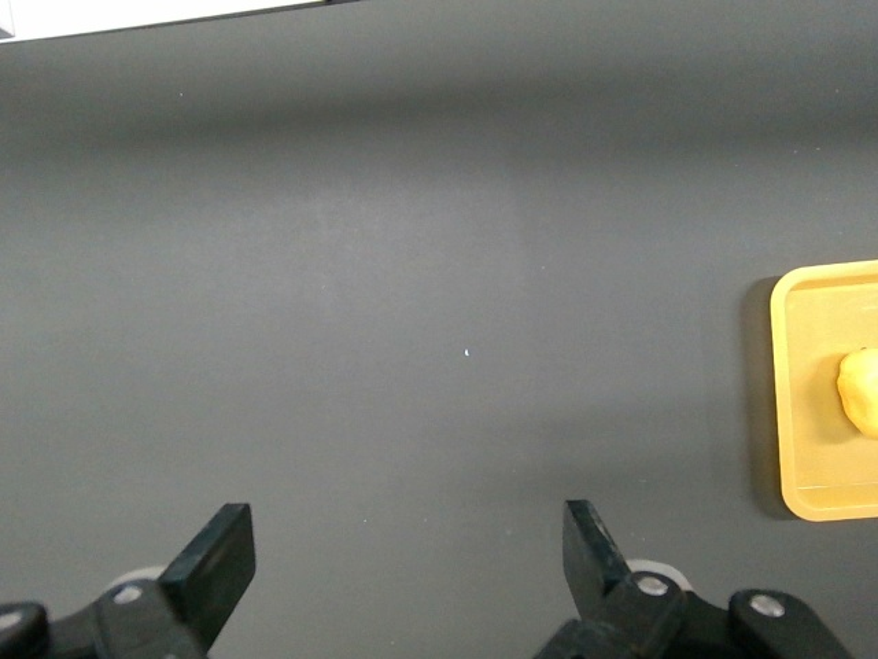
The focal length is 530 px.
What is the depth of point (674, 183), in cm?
56.0
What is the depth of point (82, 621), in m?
0.103
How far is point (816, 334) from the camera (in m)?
0.555
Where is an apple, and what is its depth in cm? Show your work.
Pixel: (858, 370)
Edge pixels: (857, 350), (857, 427)
Span in the image = 427 − 350 = 77 px
Actual span ≈ 7.8 cm
Depth = focal length × actual span ÷ span in the image = 530 × 7.8 ÷ 77 = 53.7 cm
